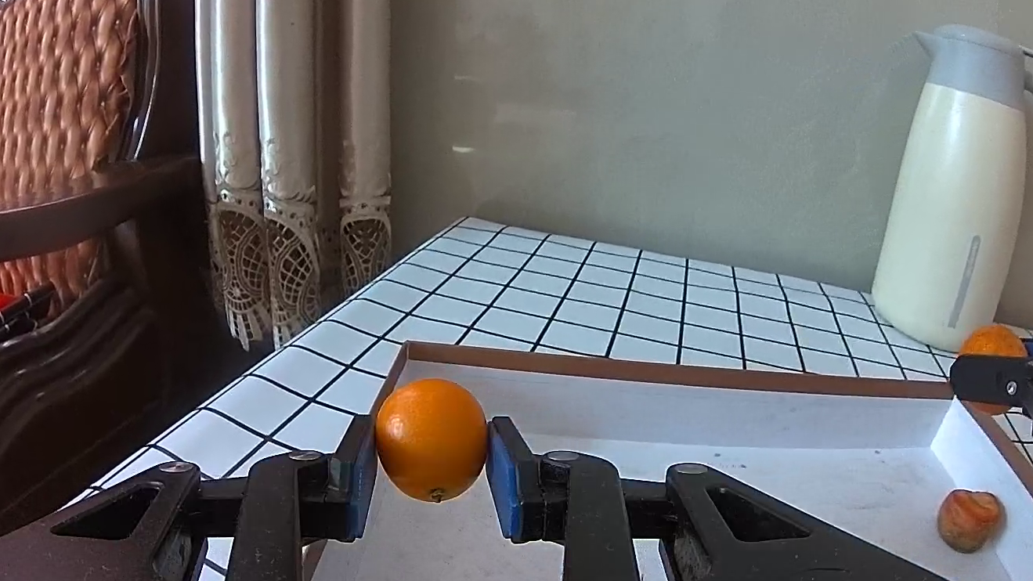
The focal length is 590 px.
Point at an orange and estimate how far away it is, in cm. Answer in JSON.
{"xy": [431, 425], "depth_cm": 13.6}
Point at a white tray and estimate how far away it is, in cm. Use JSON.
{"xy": [861, 453], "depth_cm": 25.7}
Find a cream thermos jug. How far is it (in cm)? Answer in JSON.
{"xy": [935, 238], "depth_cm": 34.5}
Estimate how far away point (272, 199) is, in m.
0.569
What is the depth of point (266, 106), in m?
0.536
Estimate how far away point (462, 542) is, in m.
0.225
